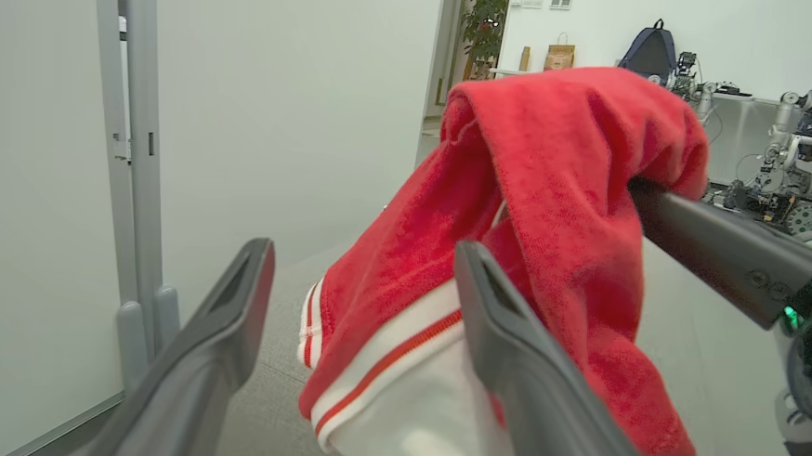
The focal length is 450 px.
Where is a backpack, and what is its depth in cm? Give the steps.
Location: (650, 52)
Endpoints: (634, 39), (676, 67)
Apparent span = sqrt((676 - 634)**2 + (67 - 39)**2) = 50 px
Physical span ~ 34.8 cm
Distance from the camera = focal length * physical span / apparent span = 450 * 34.8 / 50 = 313.2 cm
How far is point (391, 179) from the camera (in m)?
1.36
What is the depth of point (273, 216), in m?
0.97
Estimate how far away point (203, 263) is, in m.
0.85
